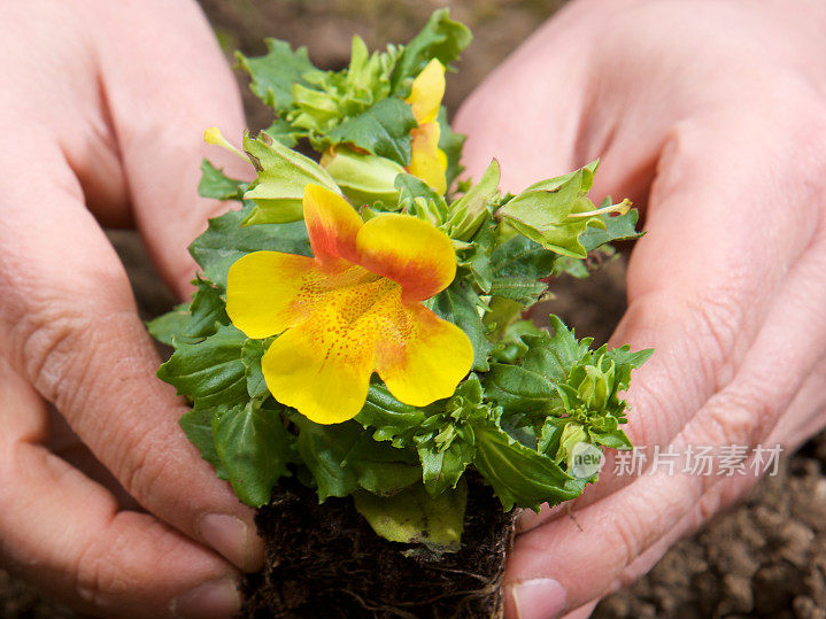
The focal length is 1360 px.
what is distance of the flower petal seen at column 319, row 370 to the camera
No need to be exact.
26 cm
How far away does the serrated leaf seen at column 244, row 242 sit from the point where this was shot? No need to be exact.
30 cm
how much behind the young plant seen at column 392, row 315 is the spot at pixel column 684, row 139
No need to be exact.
12 cm
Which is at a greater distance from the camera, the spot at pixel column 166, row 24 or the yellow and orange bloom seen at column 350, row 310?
the spot at pixel column 166, row 24
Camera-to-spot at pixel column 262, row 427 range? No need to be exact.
29 cm
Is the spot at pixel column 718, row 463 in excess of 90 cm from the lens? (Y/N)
N
